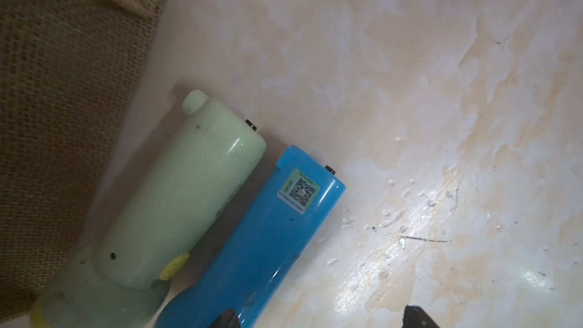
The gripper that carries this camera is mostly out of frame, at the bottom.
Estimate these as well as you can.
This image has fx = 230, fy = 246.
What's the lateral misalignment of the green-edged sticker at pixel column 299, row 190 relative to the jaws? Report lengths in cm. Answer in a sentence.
To line the gripper up with the green-edged sticker at pixel column 299, row 190, it needs to move 0.9 centimeters to the left.

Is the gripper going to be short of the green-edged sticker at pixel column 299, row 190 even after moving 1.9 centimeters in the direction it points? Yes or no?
yes

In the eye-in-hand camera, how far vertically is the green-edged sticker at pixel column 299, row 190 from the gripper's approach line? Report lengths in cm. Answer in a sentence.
In the tool frame, the green-edged sticker at pixel column 299, row 190's up/down displacement from the approach line is 4.1 centimeters up.

